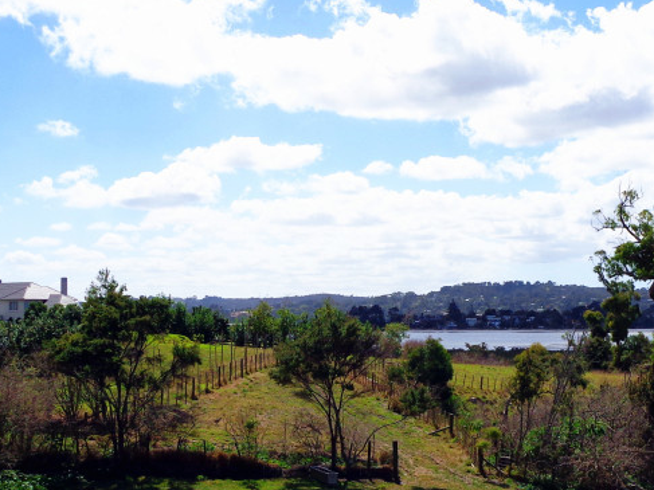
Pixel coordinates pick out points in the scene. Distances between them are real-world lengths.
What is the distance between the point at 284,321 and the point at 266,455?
19.6ft

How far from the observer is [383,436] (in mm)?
37233

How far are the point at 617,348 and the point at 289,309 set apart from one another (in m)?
18.6

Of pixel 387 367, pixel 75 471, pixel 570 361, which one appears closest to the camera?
pixel 75 471

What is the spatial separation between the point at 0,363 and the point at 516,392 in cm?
2640

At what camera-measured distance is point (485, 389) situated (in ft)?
178

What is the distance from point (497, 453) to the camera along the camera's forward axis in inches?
1322

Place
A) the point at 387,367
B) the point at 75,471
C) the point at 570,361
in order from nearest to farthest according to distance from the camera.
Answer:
the point at 75,471 → the point at 570,361 → the point at 387,367

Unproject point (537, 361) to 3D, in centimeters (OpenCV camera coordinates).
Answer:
(1137, 634, 3721)

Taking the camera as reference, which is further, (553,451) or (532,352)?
(532,352)

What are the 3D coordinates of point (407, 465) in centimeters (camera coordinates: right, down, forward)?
(378, 1022, 3221)

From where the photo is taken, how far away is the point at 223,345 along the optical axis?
71.8 metres

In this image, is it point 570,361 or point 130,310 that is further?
point 570,361

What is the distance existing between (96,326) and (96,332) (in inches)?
9.8

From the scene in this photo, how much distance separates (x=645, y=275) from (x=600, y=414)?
8.31 metres

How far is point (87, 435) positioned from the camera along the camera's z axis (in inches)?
1189

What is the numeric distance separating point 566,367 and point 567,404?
2978mm

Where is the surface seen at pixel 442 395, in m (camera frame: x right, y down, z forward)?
(7.49, 9.73, 44.83)

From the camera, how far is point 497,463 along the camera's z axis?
109ft

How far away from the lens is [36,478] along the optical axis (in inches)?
1057

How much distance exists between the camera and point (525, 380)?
3648 cm

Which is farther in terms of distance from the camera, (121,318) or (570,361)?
(570,361)

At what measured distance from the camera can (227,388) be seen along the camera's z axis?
46.2m
